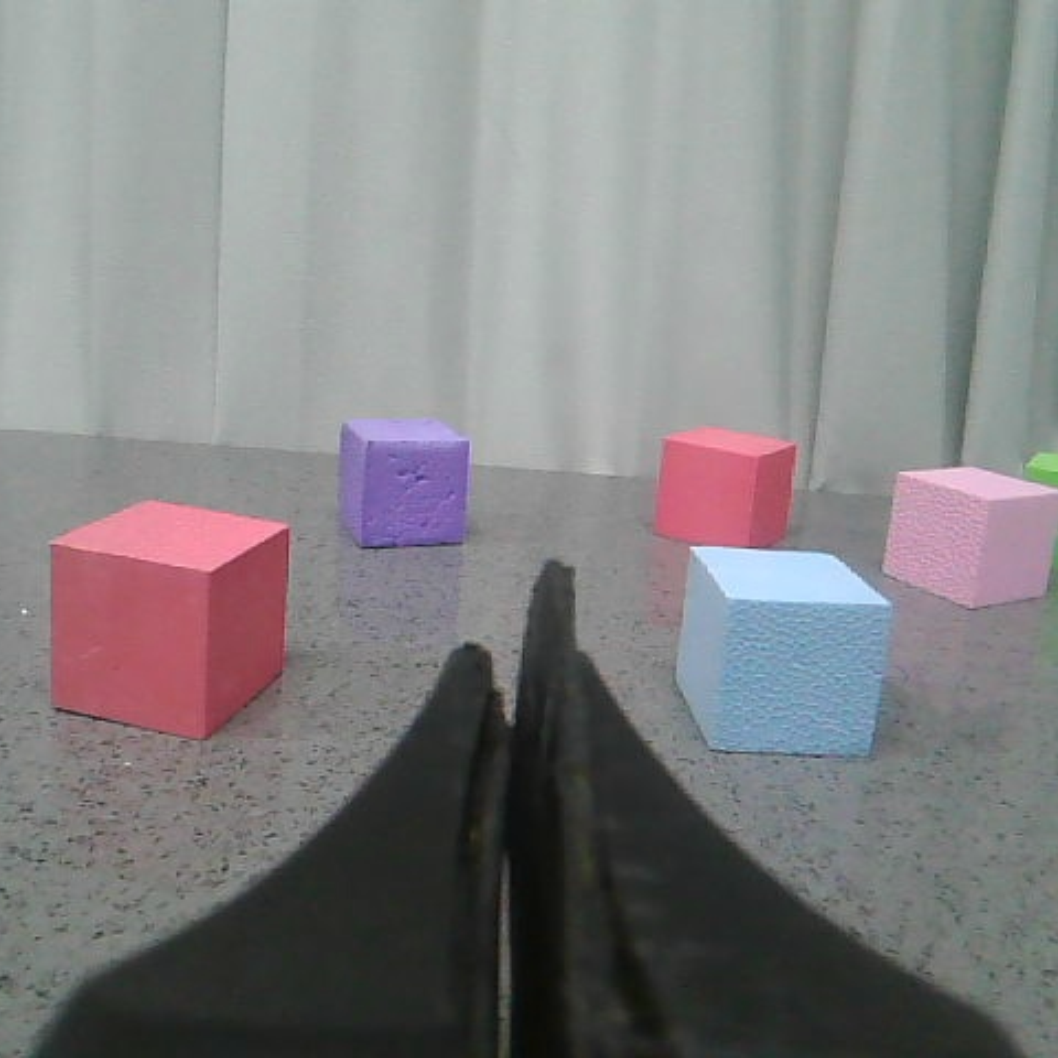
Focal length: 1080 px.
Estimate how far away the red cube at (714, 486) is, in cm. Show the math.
Physical size ≈ 8.1 cm
Edge pixels: (660, 482), (792, 493)
Size in pixels = √((792 - 660)² + (493 - 482)²) = 132 px
Depth = focal length · physical size / size in pixels = 1080 · 8.1 / 132 = 66.3 cm
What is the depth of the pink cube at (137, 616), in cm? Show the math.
Physical size ≈ 7.9 cm
Edge pixels: (54, 612), (283, 625)
Size in pixels = √((283 - 54)² + (625 - 612)²) = 229 px
Depth = focal length · physical size / size in pixels = 1080 · 7.9 / 229 = 37.3 cm
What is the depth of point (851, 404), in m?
0.790
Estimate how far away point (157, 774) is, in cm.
34.5
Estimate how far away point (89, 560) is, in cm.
36.4
